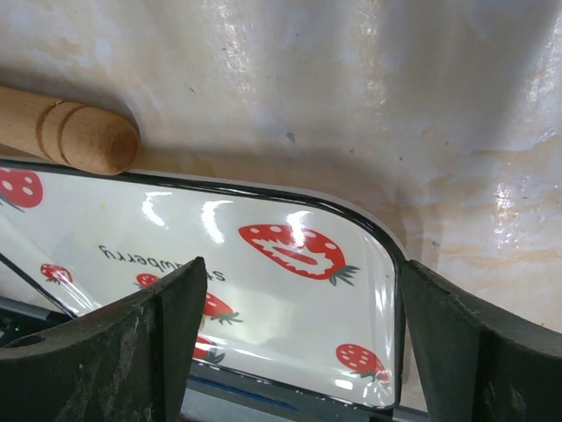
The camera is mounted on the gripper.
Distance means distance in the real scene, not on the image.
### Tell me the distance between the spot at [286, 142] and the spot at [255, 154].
0.7in

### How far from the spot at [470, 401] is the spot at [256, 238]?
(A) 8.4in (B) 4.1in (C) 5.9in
C

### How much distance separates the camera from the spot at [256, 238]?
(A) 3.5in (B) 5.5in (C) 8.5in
C

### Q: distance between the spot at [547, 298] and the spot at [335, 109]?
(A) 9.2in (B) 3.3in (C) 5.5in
C

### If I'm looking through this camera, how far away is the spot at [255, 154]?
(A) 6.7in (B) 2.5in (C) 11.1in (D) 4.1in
A

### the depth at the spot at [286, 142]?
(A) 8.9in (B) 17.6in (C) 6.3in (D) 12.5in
C

